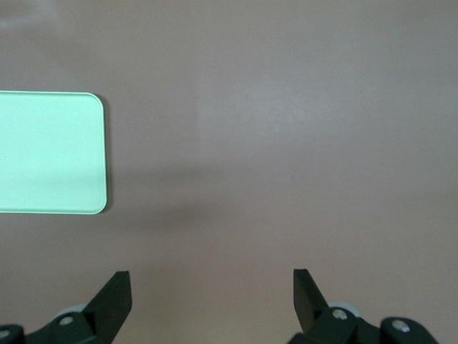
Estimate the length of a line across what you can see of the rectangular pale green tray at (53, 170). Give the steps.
Physical size ≈ 26.5 cm
Edge pixels: (53, 92), (53, 212)
Size in the image = 212 − 92 = 120 px
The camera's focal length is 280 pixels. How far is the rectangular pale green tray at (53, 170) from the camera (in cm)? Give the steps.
Depth = focal length × physical size ÷ size in the image = 280 × 26.5 ÷ 120 = 61.8 cm
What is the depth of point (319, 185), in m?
0.617
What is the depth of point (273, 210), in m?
0.626
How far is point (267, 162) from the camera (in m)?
0.611
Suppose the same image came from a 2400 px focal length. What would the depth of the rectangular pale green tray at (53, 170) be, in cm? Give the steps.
Depth = focal length × physical size ÷ size in the image = 2400 × 26.5 ÷ 120 = 530.0 cm
